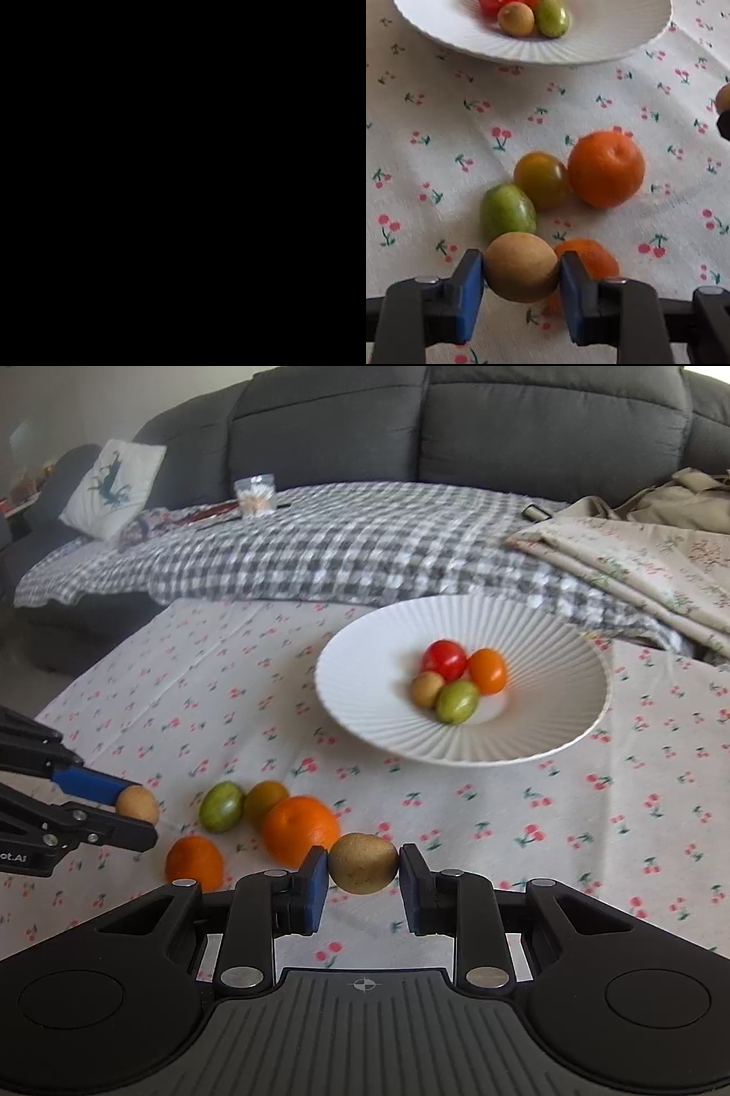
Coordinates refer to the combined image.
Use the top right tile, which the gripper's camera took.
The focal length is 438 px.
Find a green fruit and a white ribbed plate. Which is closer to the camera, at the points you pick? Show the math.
Green fruit: pixel (508, 211), depth ≈ 20.4 cm
White ribbed plate: pixel (434, 10), depth ≈ 30.2 cm
Depths: 20.4 < 30.2
Closer to the camera: green fruit
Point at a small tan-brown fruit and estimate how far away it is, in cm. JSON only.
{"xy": [521, 266], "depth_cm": 14.1}
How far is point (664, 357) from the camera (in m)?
0.069
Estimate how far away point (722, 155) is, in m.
0.263
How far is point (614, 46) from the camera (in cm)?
28.0
